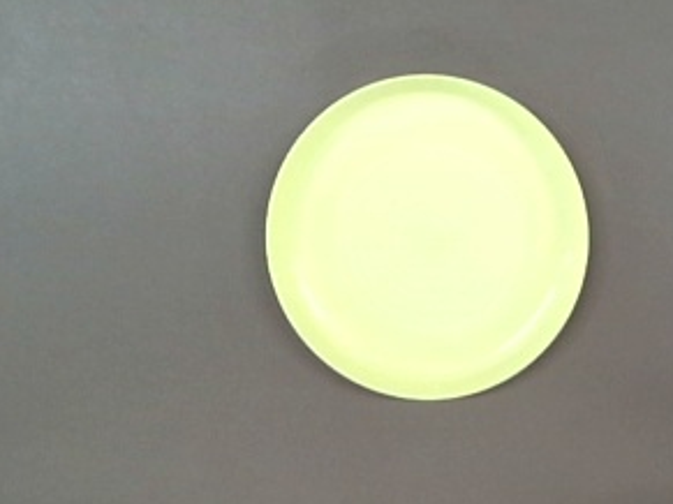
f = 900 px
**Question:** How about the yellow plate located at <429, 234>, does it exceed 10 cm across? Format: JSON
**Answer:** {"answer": true}

